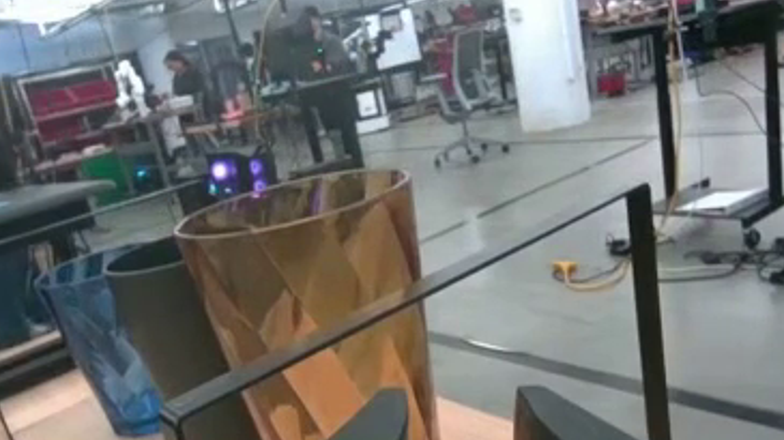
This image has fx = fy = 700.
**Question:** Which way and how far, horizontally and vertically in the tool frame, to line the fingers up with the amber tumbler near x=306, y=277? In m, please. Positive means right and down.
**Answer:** [-0.040, 0.022]

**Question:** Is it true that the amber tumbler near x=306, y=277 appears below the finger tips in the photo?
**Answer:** no

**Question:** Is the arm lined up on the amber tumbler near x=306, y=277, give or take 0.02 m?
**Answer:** no

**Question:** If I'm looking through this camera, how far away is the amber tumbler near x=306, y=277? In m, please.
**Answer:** 0.234

